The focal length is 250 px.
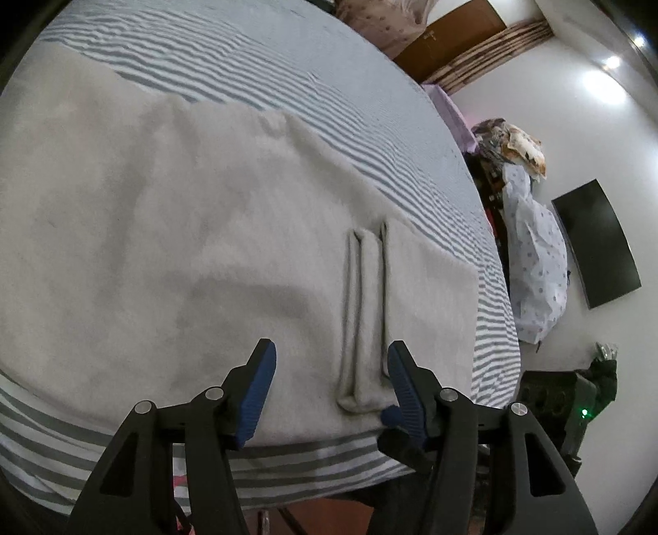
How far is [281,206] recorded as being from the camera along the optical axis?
0.18 metres

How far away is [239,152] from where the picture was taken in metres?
0.16

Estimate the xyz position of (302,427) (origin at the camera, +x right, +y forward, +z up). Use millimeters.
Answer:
(-18, 144, -97)

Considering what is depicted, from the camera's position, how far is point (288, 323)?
159 millimetres

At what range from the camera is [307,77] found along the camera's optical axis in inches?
11.20

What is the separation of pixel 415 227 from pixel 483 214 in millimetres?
616

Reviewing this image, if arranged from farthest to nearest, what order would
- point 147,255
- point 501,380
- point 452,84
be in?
point 452,84
point 501,380
point 147,255

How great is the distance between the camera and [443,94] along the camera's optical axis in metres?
2.00

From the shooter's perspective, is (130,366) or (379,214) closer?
(130,366)

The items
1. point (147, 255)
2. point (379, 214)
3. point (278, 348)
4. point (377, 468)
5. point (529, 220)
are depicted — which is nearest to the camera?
point (147, 255)

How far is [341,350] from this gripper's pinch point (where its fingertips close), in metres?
0.06

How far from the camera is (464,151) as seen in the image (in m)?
1.72

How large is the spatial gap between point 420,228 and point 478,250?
0.29m

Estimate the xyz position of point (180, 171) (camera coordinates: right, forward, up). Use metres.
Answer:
(-0.097, 0.133, 0.069)

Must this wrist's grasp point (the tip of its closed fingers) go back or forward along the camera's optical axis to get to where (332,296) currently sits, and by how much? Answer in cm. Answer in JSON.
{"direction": "forward", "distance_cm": 5.8}

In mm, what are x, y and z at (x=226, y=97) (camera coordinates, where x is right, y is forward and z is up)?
(-97, 179, 170)

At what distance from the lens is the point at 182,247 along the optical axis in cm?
12.7

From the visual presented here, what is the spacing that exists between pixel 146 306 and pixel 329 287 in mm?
126

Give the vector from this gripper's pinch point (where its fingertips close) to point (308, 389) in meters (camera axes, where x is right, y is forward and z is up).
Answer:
(-0.014, 0.024, -0.038)

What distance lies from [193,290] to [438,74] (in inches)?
154.56

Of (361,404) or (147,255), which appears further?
(361,404)

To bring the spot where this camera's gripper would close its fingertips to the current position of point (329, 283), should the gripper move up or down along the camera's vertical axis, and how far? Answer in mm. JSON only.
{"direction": "up", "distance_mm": 31}

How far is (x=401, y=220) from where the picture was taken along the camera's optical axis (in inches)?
10.76

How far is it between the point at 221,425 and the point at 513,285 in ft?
5.75

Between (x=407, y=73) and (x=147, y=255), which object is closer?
(x=147, y=255)

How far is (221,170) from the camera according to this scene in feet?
0.50

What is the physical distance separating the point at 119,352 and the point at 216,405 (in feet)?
0.23
